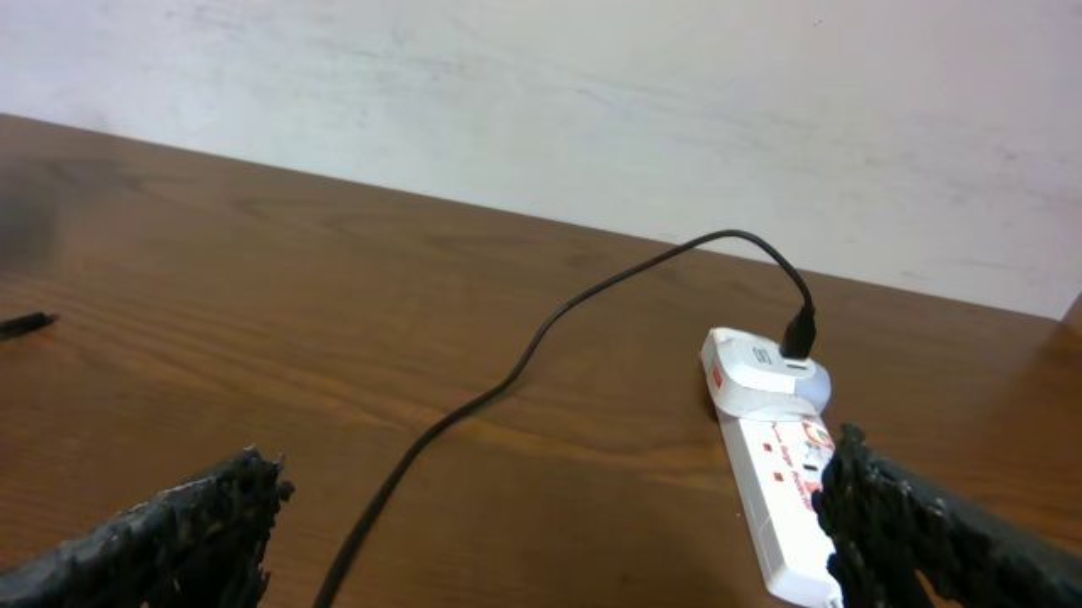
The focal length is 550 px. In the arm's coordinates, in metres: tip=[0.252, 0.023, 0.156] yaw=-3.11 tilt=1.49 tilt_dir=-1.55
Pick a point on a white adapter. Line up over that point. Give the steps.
White adapter: pixel (768, 389)
Spot straight below the gripper: below the picture
Gap right in the picture ~ 0.155 m
Gap up in the picture ~ 0.196 m
Picture right, in the arm's axes = (cos(yaw), sin(yaw)) = (cos(-3.11), sin(-3.11)) = (-1.000, -0.032)
Picture up, in the arm's axes = (-sin(yaw), cos(yaw)) = (0.032, -1.000)
Move = gap right * picture right + gap up * picture up = 0.155 * (-1.000, -0.032) + 0.196 * (0.032, -1.000) = (-0.149, -0.201) m
New position = tip + move = (0.252, 0.023) + (-0.149, -0.201) = (0.103, -0.178) m
Distance to move = sqrt((-0.149)**2 + (-0.201)**2) = 0.250 m
Lined up to begin with (within 0.02 m)? 0.250 >= 0.02, so no
